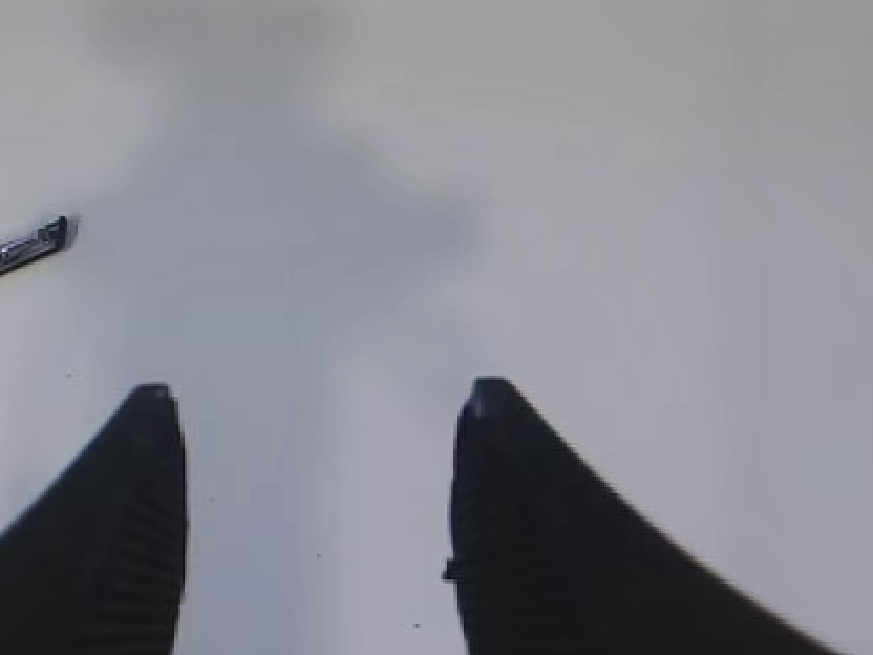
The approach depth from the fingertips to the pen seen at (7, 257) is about 28.4 cm.
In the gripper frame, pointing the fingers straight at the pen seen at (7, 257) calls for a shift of 12.1 cm to the left and 12.8 cm down.
